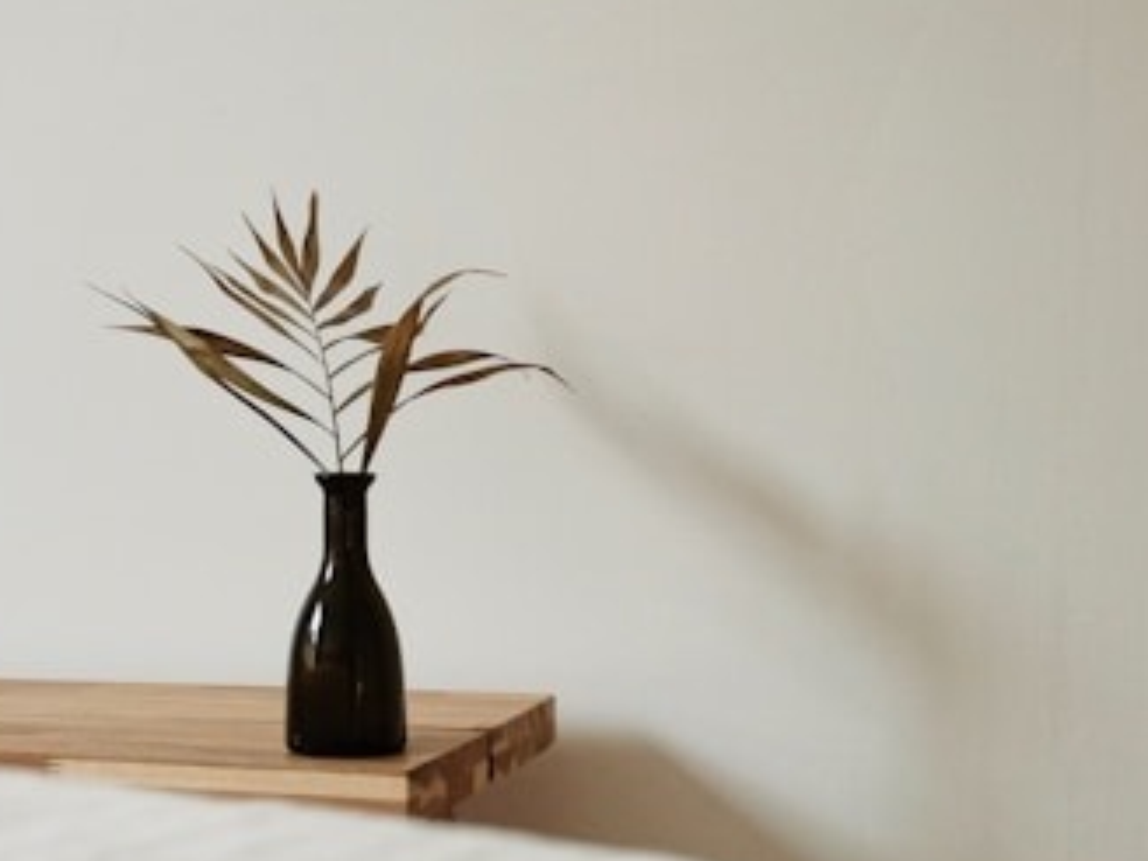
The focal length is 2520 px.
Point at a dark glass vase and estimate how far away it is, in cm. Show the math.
Pixel: (344, 642)
Endpoints: (344, 474), (344, 754)
Size in the image = 754 - 474 = 280 px
Real size ~ 17.2 cm
Depth = focal length * real size / size in the image = 2520 * 17.2 / 280 = 154.8 cm
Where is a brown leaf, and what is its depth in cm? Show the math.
Pixel: (218, 362)
Endpoints: (141, 309), (313, 421)
Size in the image = sqrt((313 - 141)**2 + (421 - 309)**2) = 205 px
Real size ~ 12.9 cm
Depth = focal length * real size / size in the image = 2520 * 12.9 / 205 = 158.6 cm
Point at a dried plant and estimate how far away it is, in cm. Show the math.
Pixel: (323, 344)
Endpoints: (106, 295), (558, 379)
Size in the image = sqrt((558 - 106)**2 + (379 - 295)**2) = 460 px
Real size ~ 32.6 cm
Depth = focal length * real size / size in the image = 2520 * 32.6 / 460 = 178.6 cm
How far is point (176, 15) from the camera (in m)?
1.842
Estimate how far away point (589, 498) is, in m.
1.772
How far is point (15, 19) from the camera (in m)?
1.887
